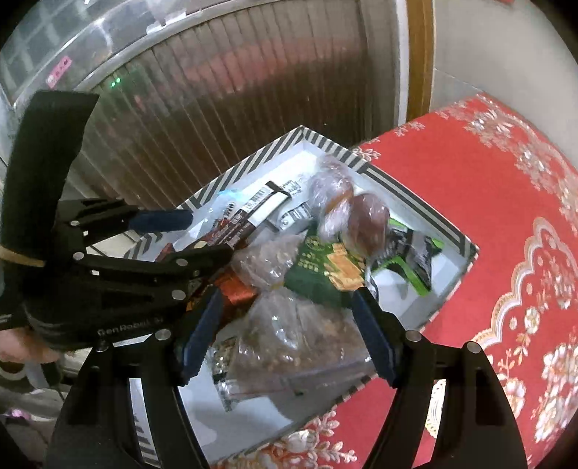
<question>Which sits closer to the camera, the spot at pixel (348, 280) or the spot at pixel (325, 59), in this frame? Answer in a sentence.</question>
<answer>For the spot at pixel (348, 280) versus the spot at pixel (325, 59), closer to the camera is the spot at pixel (348, 280).</answer>
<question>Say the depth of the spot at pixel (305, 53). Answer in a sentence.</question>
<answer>Judging by eye, the spot at pixel (305, 53) is 31.3 centimetres from the camera.</answer>
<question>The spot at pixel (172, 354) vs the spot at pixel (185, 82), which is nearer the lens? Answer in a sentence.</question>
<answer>In the depth comparison of the spot at pixel (172, 354) and the spot at pixel (185, 82), the closer one is the spot at pixel (172, 354).</answer>
